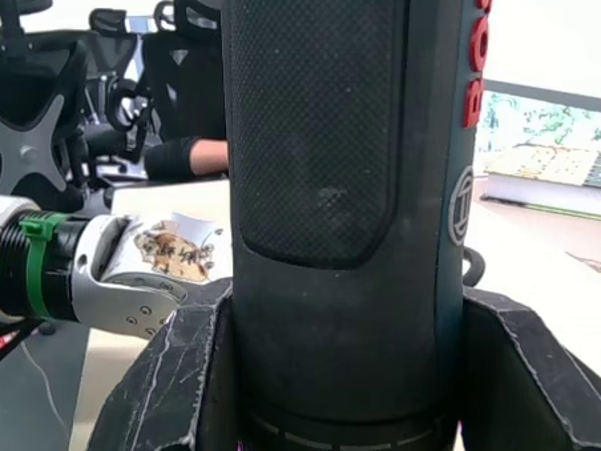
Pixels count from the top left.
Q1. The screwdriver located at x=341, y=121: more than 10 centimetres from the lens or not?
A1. Nope.

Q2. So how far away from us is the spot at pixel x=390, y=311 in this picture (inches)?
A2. 2.7 inches.

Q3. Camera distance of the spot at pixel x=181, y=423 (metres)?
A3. 0.059 metres.

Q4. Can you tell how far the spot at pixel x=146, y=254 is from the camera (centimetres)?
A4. 25.0 centimetres.

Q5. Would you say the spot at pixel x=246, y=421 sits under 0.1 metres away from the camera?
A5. Yep.

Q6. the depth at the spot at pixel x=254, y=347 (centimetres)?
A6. 7.7 centimetres.

